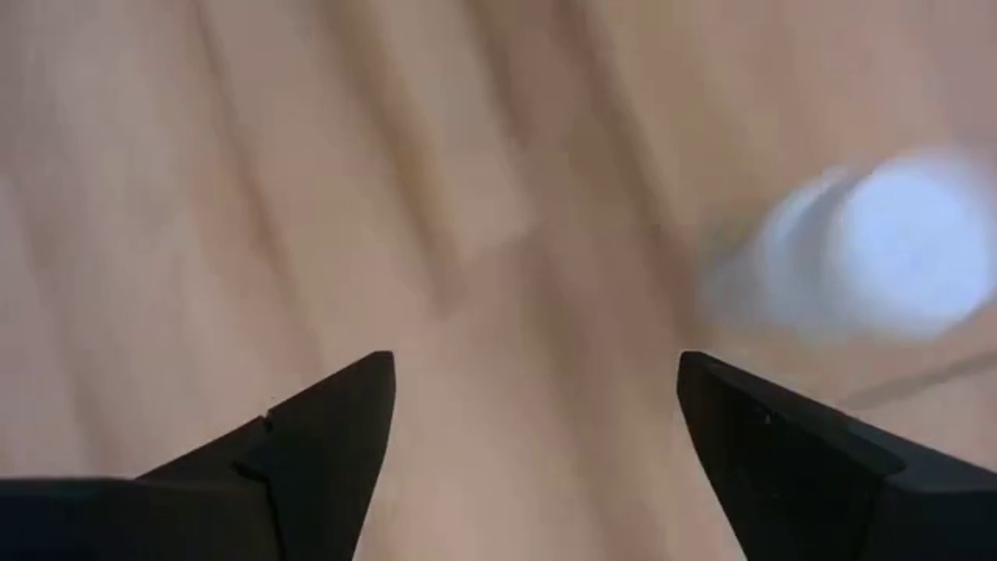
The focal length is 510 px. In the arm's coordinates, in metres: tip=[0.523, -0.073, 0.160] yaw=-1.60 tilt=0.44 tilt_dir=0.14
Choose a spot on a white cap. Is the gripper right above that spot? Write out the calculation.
White cap: at (908, 275)
Where the gripper would land: (539, 340)
Error right in the picture ≈ 0.091 m
Error up in the picture ≈ 0.022 m
Picture right, in the arm's axes = (cos(yaw), sin(yaw)) = (cos(-1.60), sin(-1.60)) = (-0.029, -1.000)
Picture up, in the arm's axes = (-sin(yaw), cos(yaw)) = (1.000, -0.029)
Move = error right · picture right + error up · picture up = 0.091 · (-0.029, -1.000) + 0.022 · (1.000, -0.029) = (0.019, -0.092) m
New position = tip + move = (0.523, -0.073) + (0.019, -0.092) = (0.542, -0.165) m
Length of the move = √(0.019² + (-0.092)²) = 0.094 m
Lined up (within 0.02 m)? 0.094 ≥ 0.02, so no
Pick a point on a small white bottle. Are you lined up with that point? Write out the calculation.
Small white bottle: at (866, 262)
Where the gripper would land: (539, 340)
Error right in the picture ≈ 0.084 m
Error up in the picture ≈ 0.025 m
Picture right, in the arm's axes = (cos(yaw), sin(yaw)) = (cos(-1.60), sin(-1.60)) = (-0.029, -1.000)
Picture up, in the arm's axes = (-sin(yaw), cos(yaw)) = (1.000, -0.029)
Move = error right · picture right + error up · picture up = 0.084 · (-0.029, -1.000) + 0.025 · (1.000, -0.029) = (0.023, -0.085) m
New position = tip + move = (0.523, -0.073) + (0.023, -0.085) = (0.546, -0.158) m
Length of the move = √(0.023² + (-0.085)²) = 0.088 m
Lined up (within 0.02 m)? 0.088 ≥ 0.02, so no
